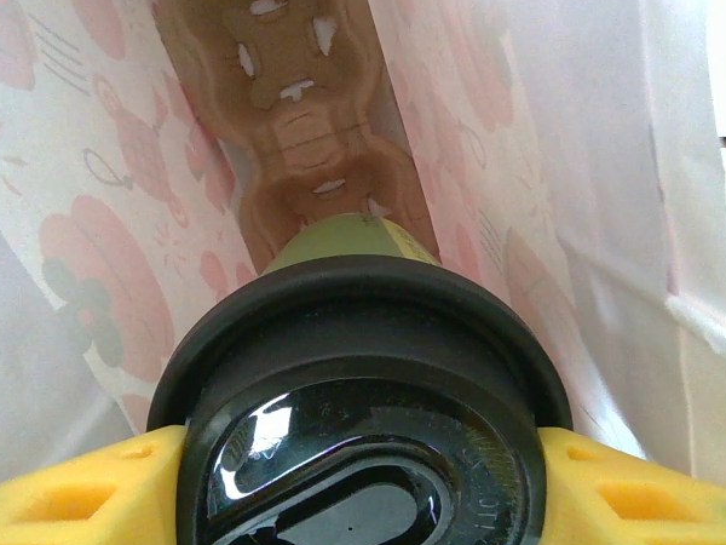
the takeout coffee @ (362, 377) distance from lens	7 cm
the surface at (422, 512) distance to camera	8 cm
the surface at (465, 397) depth estimate	8 cm
the surface at (312, 263) camera distance	9 cm
the surface at (284, 500) camera depth	8 cm
camera depth of the surface at (223, 447)	8 cm
camera range to the surface at (238, 385)	8 cm
the surface at (536, 470) depth estimate	8 cm
